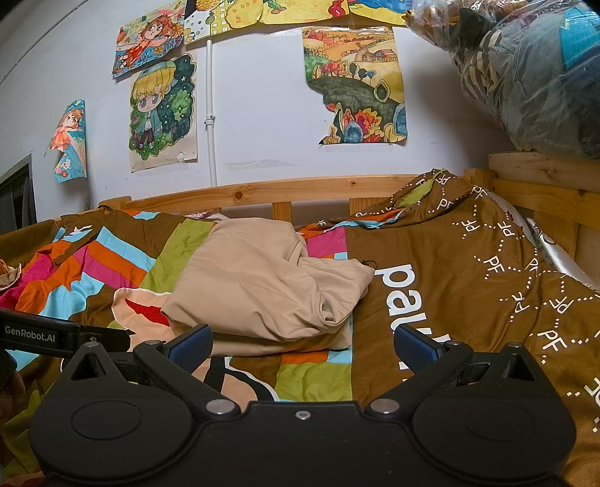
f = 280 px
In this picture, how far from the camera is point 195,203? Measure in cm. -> 71.3cm
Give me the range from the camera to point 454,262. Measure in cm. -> 41.5cm
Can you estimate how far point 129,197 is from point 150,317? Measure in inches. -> 20.6in
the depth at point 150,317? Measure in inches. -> 17.0in
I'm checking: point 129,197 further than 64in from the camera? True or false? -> False
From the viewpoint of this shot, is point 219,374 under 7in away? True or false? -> False
